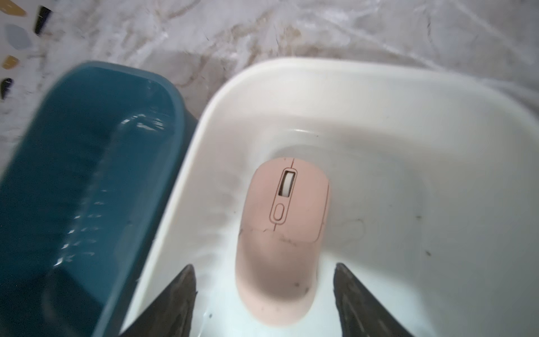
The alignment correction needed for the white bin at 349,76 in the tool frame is 4.4 cm right and 8.4 cm up.
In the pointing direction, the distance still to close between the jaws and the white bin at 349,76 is 4.8 cm.
